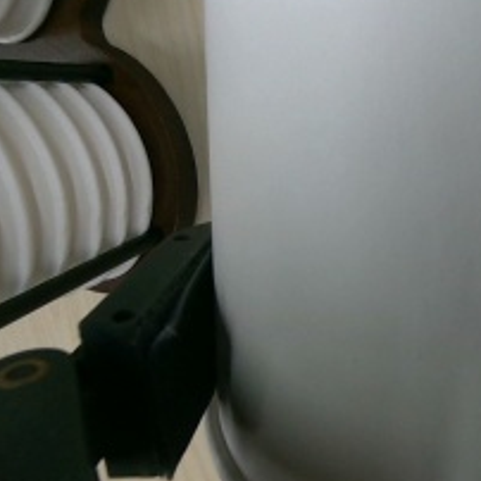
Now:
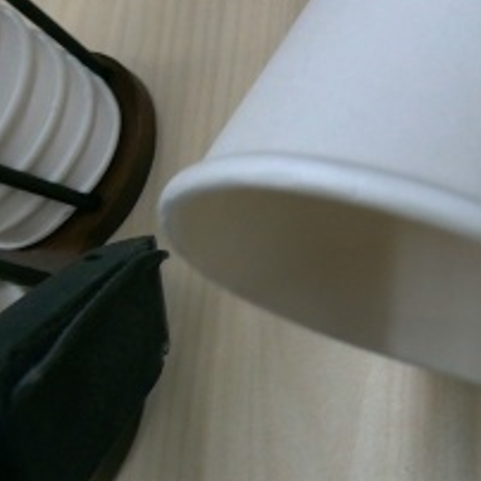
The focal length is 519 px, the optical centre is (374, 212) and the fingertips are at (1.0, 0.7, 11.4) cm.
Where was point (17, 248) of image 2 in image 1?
[20, 41]
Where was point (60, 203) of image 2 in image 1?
out of view
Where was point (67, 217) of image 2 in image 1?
out of view
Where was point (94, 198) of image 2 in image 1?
out of view
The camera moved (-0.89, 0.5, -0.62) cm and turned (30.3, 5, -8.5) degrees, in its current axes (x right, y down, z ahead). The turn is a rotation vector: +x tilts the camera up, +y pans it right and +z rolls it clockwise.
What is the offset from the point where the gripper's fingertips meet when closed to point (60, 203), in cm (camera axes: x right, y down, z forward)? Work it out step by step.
Match in image 1: out of view, so can't triangulate
Depth: about 19.8 cm
Right of the camera = (x - centre x) * depth / focal length = (60 - 374) * 19.8 / 519 = -12.0 cm
Down from the camera = (y - centre y) * depth / focal length = (203 - 212) * 19.8 / 519 = -0.3 cm
From the fingertips = (right, down, depth) - fingertips = (-12.0, -0.3, 19.8) - (1.0, 0.7, 11.4) = (-13.0, -1.0, 8.4) cm
Would closing now pinch that exact spot? no
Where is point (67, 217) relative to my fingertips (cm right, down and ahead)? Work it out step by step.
Match in image 1: out of view, so can't triangulate
Depth: about 20.9 cm
Right of the camera = (x - centre x) * depth / focal length = (67 - 374) * 20.9 / 519 = -12.4 cm
Down from the camera = (y - centre y) * depth / focal length = (217 - 212) * 20.9 / 519 = 0.2 cm
From the fingertips = (right, down, depth) - fingertips = (-12.4, 0.2, 20.9) - (1.0, 0.7, 11.4) = (-13.4, -0.5, 9.5) cm
Would closing now pinch that exact spot? no
